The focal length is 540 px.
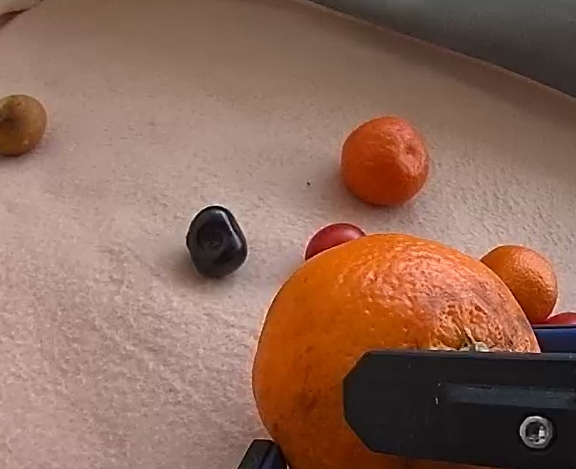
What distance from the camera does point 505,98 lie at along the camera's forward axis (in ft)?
1.184

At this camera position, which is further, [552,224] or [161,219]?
[552,224]

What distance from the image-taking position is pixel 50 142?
0.228 m

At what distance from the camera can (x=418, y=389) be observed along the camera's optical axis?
85 mm

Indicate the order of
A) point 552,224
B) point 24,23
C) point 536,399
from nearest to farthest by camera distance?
1. point 536,399
2. point 552,224
3. point 24,23

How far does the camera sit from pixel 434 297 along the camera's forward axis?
109 mm

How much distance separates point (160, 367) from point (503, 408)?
0.384ft

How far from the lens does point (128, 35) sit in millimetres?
308

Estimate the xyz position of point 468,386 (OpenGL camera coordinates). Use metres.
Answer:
(0.028, -0.024, -0.079)

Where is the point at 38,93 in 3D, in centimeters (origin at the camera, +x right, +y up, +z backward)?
(-13.2, 7.6, -25.3)

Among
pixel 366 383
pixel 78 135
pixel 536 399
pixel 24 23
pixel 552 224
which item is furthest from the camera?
pixel 24 23

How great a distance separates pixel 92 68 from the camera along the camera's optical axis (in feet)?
0.907

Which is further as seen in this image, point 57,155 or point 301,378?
point 57,155

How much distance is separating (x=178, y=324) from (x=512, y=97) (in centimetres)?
30.3

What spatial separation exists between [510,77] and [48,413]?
36.7cm

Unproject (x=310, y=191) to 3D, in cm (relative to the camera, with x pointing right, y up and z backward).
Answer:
(1.0, 1.9, -24.2)

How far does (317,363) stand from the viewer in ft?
0.349

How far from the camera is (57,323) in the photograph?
165 mm

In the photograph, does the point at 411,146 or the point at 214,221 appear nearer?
the point at 214,221

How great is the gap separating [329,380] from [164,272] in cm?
10.1

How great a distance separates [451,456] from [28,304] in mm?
146

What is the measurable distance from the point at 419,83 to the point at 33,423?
300 mm

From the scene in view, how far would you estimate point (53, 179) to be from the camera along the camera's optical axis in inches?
8.34
